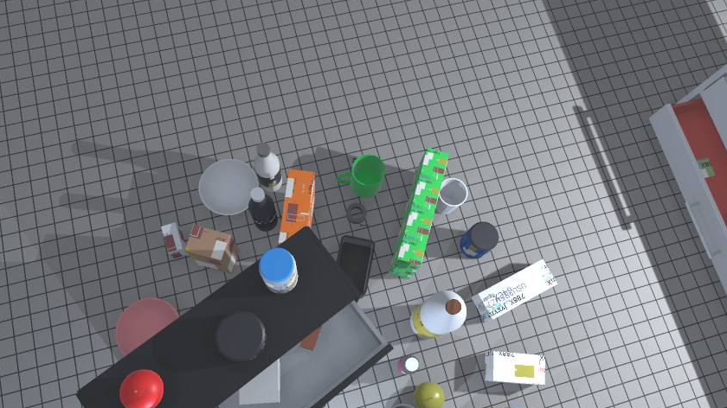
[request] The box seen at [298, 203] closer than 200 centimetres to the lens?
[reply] yes
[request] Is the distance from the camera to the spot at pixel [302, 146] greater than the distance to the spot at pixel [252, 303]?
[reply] yes
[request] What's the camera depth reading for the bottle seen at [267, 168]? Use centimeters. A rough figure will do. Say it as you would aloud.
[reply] one hundred forty-three centimetres
